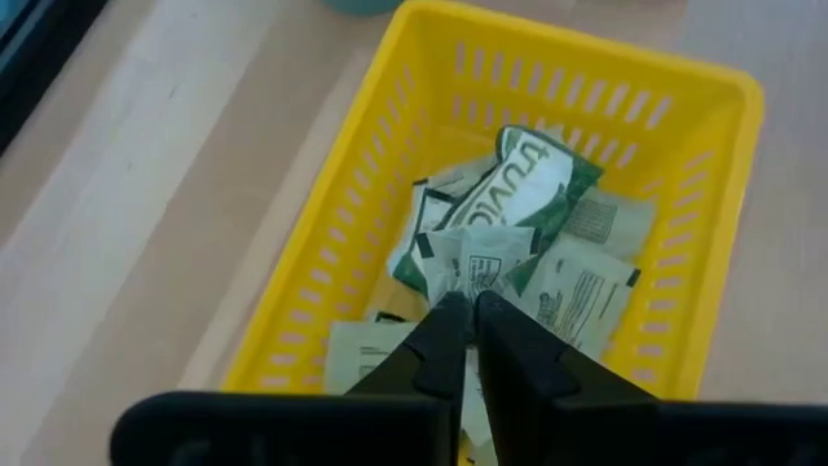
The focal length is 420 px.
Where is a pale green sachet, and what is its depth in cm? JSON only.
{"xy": [611, 219], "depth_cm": 14.5}
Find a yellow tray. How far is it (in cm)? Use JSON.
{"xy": [475, 70], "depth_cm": 15.2}
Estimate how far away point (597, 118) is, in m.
0.15
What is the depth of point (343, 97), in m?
0.19
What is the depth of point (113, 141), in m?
0.20
